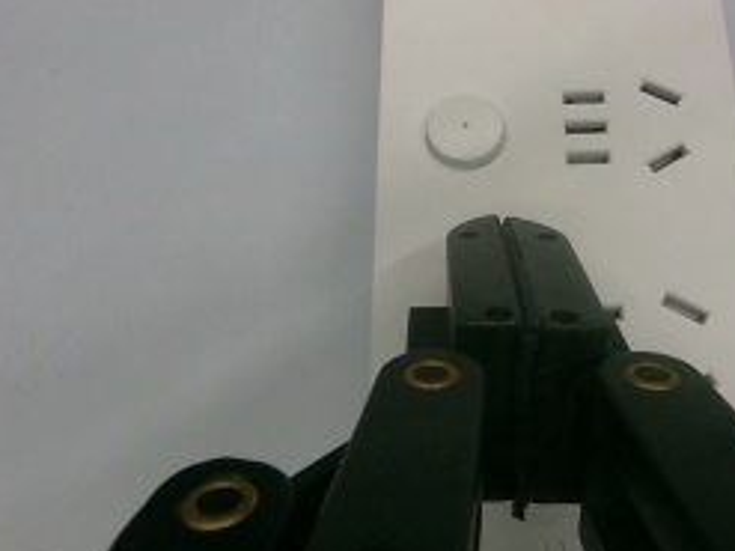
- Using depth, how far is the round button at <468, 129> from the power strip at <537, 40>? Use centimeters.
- 2.6 cm.
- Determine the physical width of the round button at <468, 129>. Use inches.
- 0.6 in.
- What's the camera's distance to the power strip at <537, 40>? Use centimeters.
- 13.1 cm.
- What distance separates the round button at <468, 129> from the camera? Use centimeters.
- 12.4 cm.
